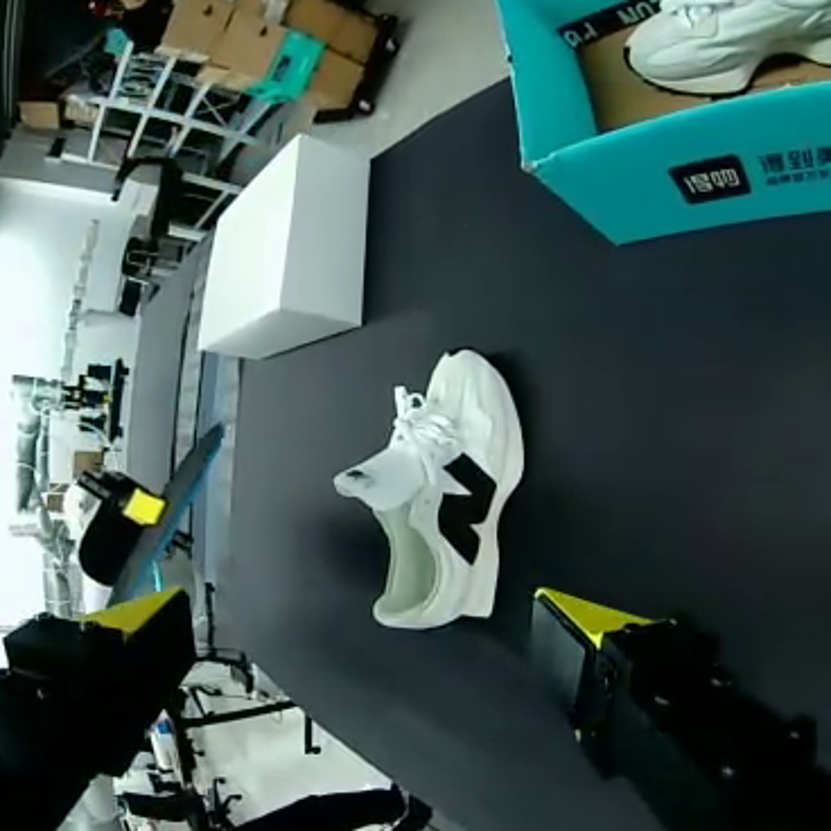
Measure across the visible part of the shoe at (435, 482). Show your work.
Actual span ≈ 24.2 cm
Edge pixels: (410, 394), (473, 615)
Apparent span = sqrt((473 - 410)^2 + (615 - 394)^2) = 230 px
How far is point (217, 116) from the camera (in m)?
3.576
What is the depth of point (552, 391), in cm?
44.1
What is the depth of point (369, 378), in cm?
68.5
